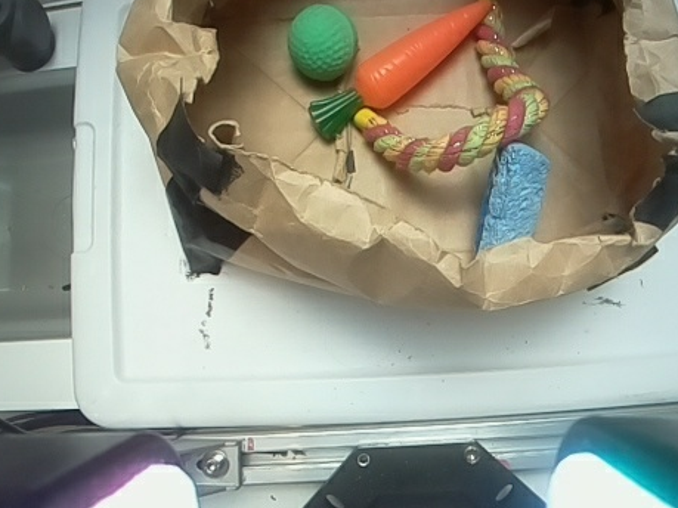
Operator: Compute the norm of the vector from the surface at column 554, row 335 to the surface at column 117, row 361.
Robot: ~25.9 cm
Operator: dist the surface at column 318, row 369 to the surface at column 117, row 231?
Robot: ~14.8 cm
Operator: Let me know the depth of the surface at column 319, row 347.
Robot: ~28.1 cm
